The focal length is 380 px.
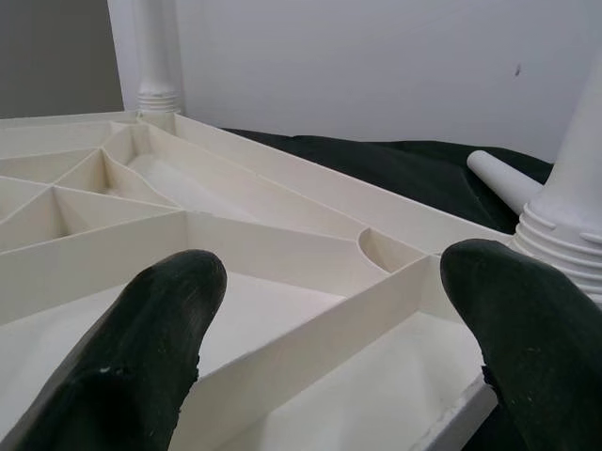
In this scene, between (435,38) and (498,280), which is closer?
(498,280)

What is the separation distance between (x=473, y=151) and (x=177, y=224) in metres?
0.414

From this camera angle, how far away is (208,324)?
93mm

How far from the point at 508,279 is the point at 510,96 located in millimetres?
492

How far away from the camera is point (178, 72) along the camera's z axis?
550 mm

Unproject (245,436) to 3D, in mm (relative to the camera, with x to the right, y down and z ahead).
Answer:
(-21, 80, 140)

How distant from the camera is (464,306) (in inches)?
3.62

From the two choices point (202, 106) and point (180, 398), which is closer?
point (180, 398)

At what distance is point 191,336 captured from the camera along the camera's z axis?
7.9 centimetres

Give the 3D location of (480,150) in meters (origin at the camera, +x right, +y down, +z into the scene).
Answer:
(0.227, -0.089, 0.477)

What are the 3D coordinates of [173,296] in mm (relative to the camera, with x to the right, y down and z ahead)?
(-24, 14, 72)

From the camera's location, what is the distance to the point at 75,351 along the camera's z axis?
0.201 feet

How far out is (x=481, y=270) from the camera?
0.084m

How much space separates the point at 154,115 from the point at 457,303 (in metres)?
0.557

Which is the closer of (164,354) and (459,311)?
(164,354)

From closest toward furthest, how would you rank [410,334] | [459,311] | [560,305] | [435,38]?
1. [560,305]
2. [459,311]
3. [410,334]
4. [435,38]

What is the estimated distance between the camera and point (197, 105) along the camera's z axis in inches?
22.00

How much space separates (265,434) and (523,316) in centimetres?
11.1

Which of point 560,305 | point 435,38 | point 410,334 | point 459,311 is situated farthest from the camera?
point 435,38

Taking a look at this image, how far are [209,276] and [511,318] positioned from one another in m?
0.065

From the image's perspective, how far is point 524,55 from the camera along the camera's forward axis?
18.28 inches

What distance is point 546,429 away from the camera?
0.209 ft

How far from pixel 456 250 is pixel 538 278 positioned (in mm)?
26
